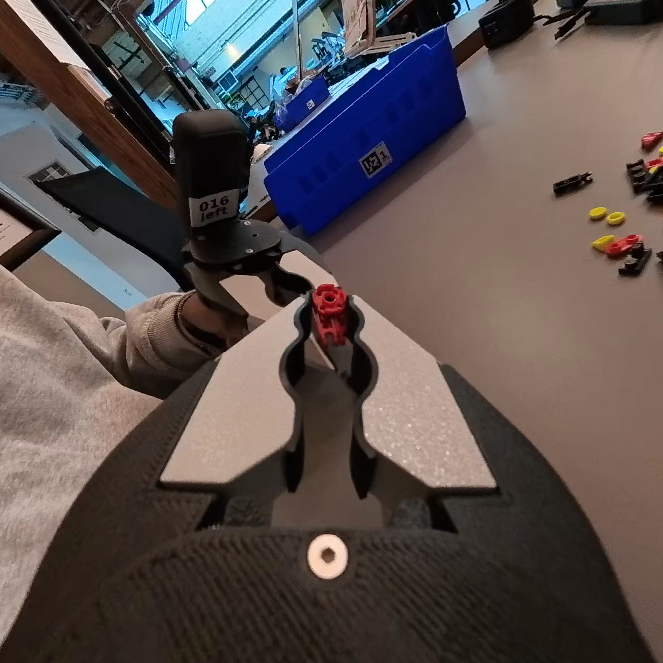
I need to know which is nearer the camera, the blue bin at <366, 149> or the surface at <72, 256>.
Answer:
The blue bin at <366, 149>.
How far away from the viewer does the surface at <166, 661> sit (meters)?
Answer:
Around 0.041 meters.
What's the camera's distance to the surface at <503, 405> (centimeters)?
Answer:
Around 16.1 centimeters.
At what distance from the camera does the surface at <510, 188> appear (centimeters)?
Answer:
Around 27.5 centimeters.
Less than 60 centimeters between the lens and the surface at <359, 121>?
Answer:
Yes.
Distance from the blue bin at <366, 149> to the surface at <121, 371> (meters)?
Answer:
Around 0.402 meters.
